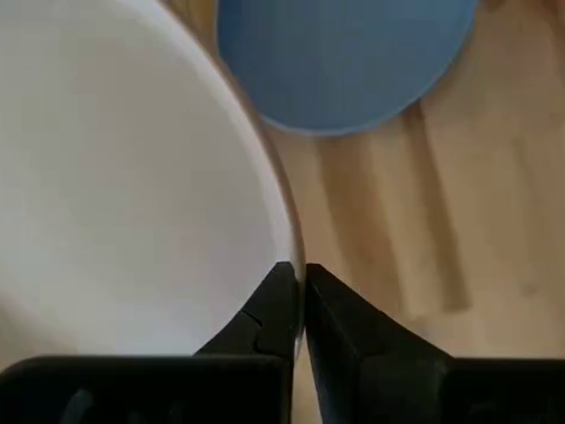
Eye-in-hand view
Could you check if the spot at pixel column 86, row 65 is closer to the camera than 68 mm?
no

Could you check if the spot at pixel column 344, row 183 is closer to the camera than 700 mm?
yes

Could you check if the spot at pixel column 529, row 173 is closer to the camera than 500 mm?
yes

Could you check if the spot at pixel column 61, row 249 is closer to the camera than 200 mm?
yes

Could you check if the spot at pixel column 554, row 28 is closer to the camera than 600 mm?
yes

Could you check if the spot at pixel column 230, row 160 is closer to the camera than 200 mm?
yes

